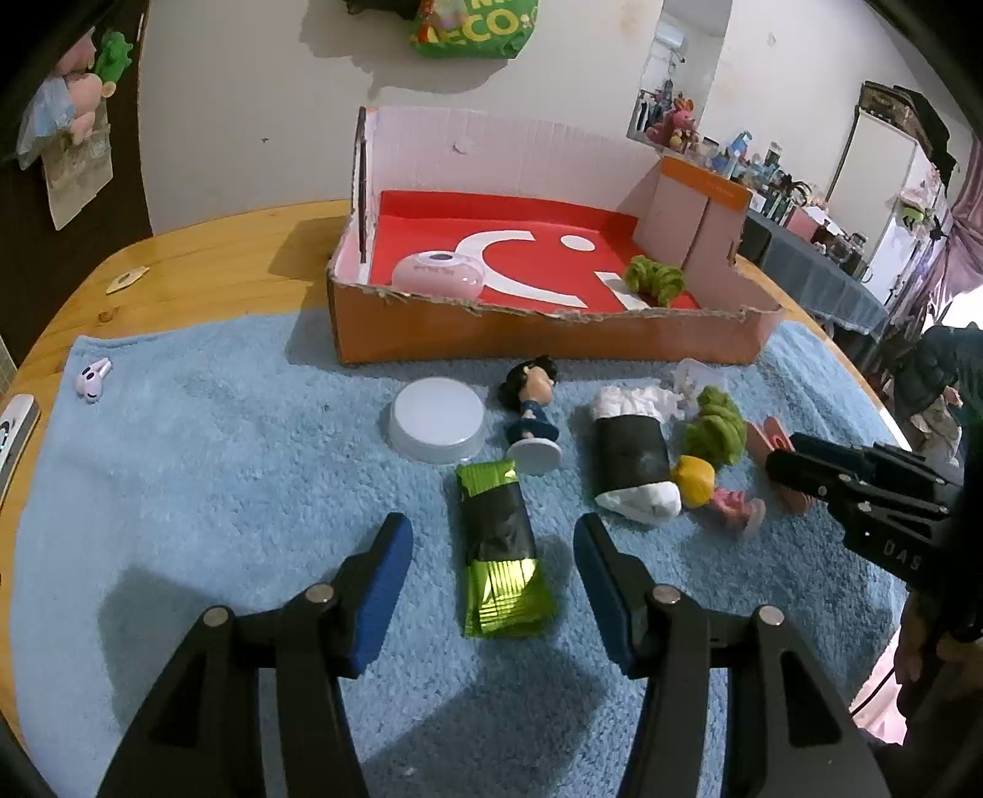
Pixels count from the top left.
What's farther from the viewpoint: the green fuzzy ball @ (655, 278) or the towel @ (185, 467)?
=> the green fuzzy ball
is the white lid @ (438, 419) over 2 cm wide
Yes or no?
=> yes
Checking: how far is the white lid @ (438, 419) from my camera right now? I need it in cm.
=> 14.4 cm
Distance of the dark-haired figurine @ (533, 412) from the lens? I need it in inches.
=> 5.8 in
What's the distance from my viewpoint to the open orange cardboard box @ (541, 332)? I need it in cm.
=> 16.2 cm
